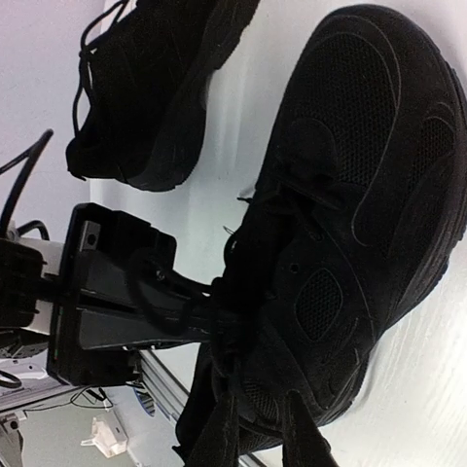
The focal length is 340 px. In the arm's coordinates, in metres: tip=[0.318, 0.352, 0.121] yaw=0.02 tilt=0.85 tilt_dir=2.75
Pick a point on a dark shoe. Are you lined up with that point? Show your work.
Dark shoe: at (349, 233)
Spot straight below the gripper: (381, 327)
Error right in the image ≈ -0.008 m
Error up in the image ≈ 0.045 m
Image right, in the arm's axes = (cos(yaw), sin(yaw)) = (cos(0.02), sin(0.02)) = (1.000, 0.020)
Image up, in the arm's axes = (-sin(yaw), cos(yaw)) = (-0.020, 1.000)
Move = error right * image right + error up * image up = -0.008 * (1.000, 0.020) + 0.045 * (-0.020, 1.000) = (-0.009, 0.045) m
Goal = tip + move = (0.318, 0.352) + (-0.009, 0.045) = (0.309, 0.397) m
Length of the move = sqrt((-0.009)^2 + 0.045^2) = 0.046 m
Lined up (within 0.02 m)? 0.046 >= 0.02, so no
